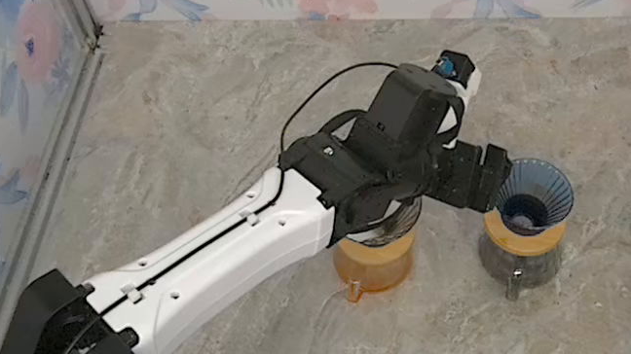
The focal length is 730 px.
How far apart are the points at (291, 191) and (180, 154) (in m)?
0.573
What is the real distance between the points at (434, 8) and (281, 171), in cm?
73.3
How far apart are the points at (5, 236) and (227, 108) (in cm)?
35.4
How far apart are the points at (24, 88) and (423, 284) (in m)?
0.651
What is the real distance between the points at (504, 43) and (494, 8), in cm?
7.2
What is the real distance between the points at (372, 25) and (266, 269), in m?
0.749
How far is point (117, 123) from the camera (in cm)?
110.9
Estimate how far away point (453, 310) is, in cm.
92.0
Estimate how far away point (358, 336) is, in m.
0.897
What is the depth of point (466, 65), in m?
0.715
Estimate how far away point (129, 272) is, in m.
0.472
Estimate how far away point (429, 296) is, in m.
0.932
